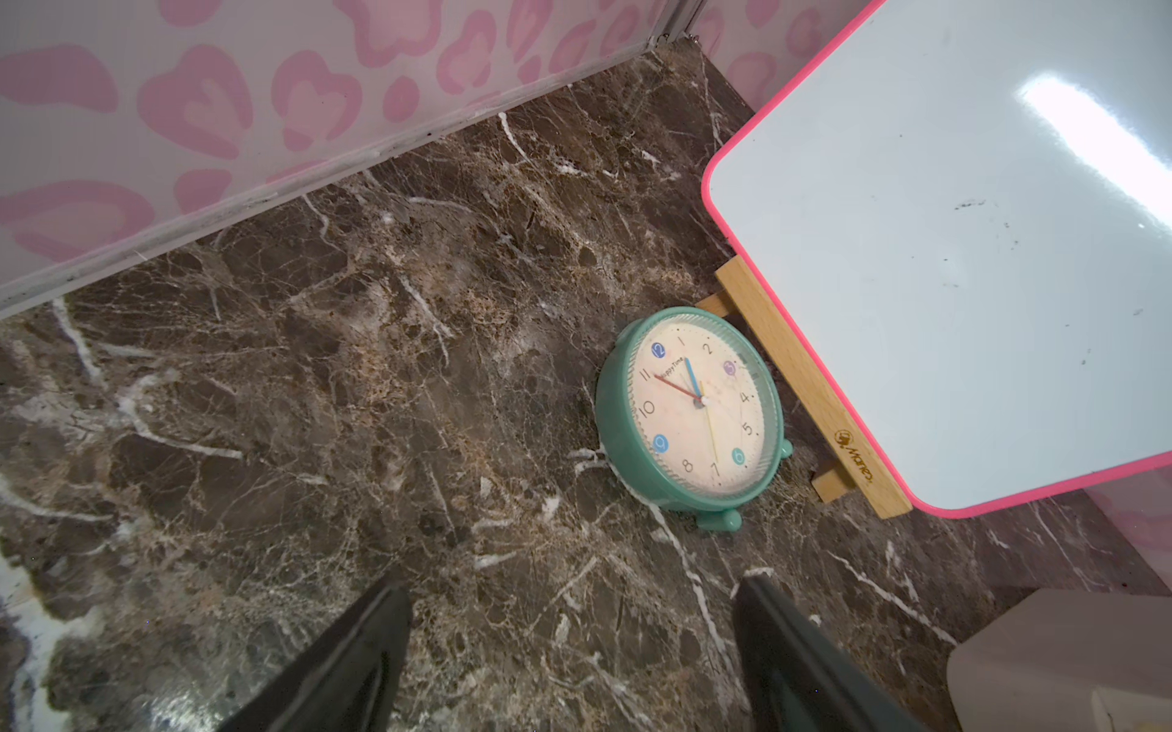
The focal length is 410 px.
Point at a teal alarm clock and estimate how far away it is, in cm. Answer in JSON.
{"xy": [690, 420], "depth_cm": 25.6}
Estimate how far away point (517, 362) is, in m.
0.261
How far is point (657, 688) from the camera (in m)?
0.226
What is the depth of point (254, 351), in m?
0.212
